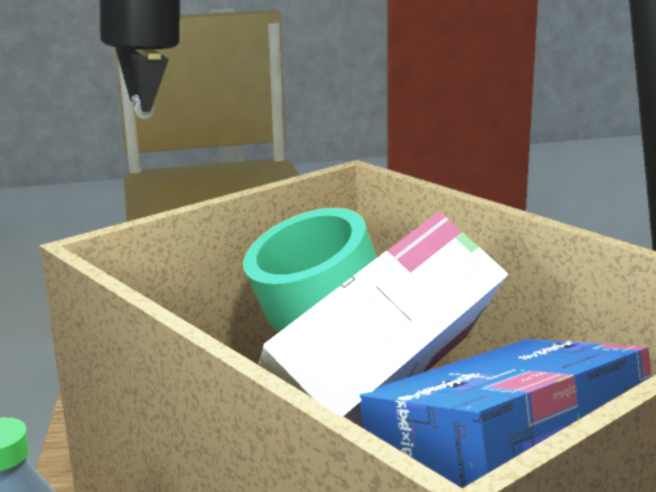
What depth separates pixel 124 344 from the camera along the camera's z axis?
1.980 ft

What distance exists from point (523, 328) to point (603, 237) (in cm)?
10.6

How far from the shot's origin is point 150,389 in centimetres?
59.1

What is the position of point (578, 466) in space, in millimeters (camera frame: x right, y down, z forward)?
(114, 101, 438)

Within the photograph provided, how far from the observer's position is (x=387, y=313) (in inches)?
23.58

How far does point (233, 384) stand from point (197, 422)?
5.9 cm

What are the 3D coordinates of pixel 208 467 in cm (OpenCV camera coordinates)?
(-6.9, 12.9, 55.6)

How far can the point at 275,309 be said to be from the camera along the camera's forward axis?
69.9 cm

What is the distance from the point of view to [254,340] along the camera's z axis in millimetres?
815

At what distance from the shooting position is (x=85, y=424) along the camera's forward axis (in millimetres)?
694

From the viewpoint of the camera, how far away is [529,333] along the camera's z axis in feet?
2.396

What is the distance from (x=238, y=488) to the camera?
53.3cm

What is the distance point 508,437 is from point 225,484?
162 millimetres

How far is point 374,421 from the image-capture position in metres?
0.557

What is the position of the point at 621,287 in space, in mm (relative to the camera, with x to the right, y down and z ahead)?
(200, 28, 654)
